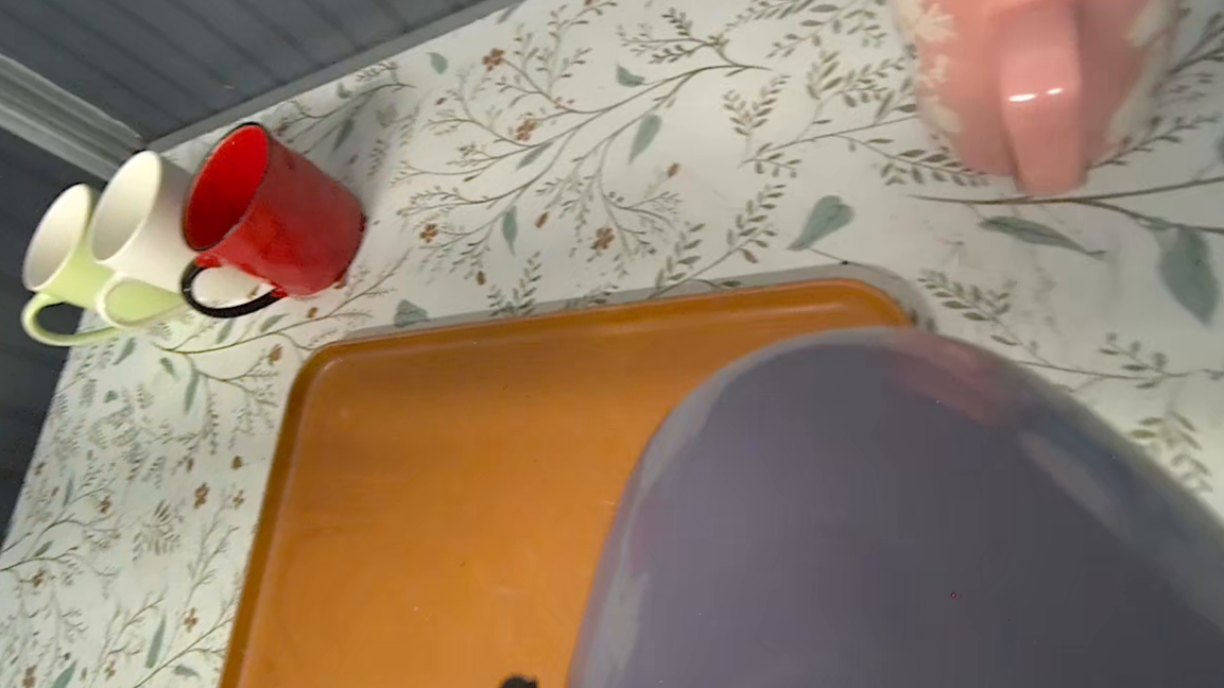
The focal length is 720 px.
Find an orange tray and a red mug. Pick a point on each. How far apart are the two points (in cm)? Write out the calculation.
Orange tray: pixel (464, 439), depth ~ 39.3 cm
Red mug: pixel (273, 222), depth ~ 45.5 cm
Offset across the image ~ 17.6 cm
Depth offset = 45.5 - 39.3 = 6.2 cm
Straight-line distance = sqrt(offset across the image**2 + depth offset**2) = sqrt(17.6**2 + 6.2**2) = 18.7 cm
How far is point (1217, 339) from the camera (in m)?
0.238
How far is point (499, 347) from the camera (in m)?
0.401
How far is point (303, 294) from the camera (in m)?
0.514
